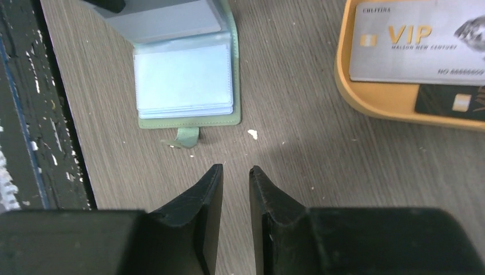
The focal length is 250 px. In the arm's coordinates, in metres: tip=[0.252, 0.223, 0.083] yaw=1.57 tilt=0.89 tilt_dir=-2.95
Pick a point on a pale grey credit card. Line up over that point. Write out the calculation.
Pale grey credit card: pixel (418, 42)
Spot straight below the gripper: (254, 160)
Offset right in the picture ~ 0.119 m
Offset up in the picture ~ 0.086 m
Picture right, in the arm's axes = (cos(yaw), sin(yaw)) = (cos(1.57), sin(1.57)) = (0.001, 1.000)
Picture up, in the arm's axes = (-sin(yaw), cos(yaw)) = (-1.000, 0.001)
Move = offset right * picture right + offset up * picture up = 0.119 * (0.001, 1.000) + 0.086 * (-1.000, 0.001) = (-0.086, 0.119) m
Target = tip + move = (0.252, 0.223) + (-0.086, 0.119) = (0.166, 0.342) m
Distance to move = sqrt((-0.086)**2 + 0.119**2) = 0.147 m
Lined up already (within 0.02 m)? 0.147 >= 0.02, so no
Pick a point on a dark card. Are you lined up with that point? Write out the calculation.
Dark card: pixel (443, 100)
Spot straight below the gripper: (254, 160)
Offset right in the picture ~ 0.136 m
Offset up in the picture ~ 0.046 m
Picture right, in the arm's axes = (cos(yaw), sin(yaw)) = (cos(1.57), sin(1.57)) = (0.001, 1.000)
Picture up, in the arm's axes = (-sin(yaw), cos(yaw)) = (-1.000, 0.001)
Move = offset right * picture right + offset up * picture up = 0.136 * (0.001, 1.000) + 0.046 * (-1.000, 0.001) = (-0.046, 0.136) m
Target = tip + move = (0.252, 0.223) + (-0.046, 0.136) = (0.206, 0.359) m
Distance to move = sqrt((-0.046)**2 + 0.136**2) = 0.144 m
Lined up (within 0.02 m)? 0.144 >= 0.02, so no
